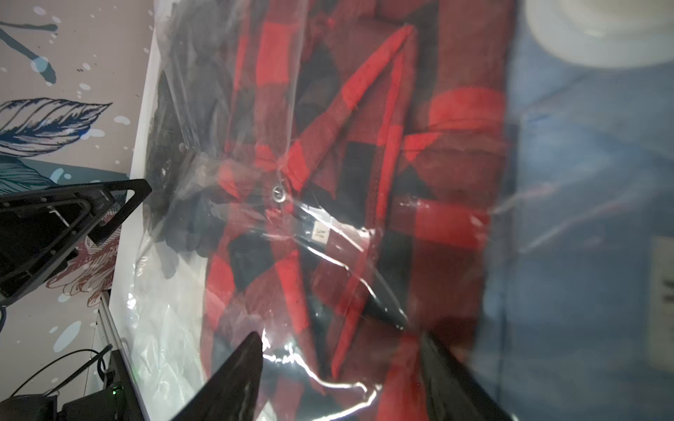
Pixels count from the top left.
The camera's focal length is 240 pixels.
Query: Which way and how far, horizontally and vertically, to line the fingers up with the red-and-black plaid shirt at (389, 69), in centimetres?
Result: The move is 2.2 cm to the right and 9.3 cm up.
Query: Going 10 cm along the direction the fingers point: short of the red-and-black plaid shirt still?
Result: No.
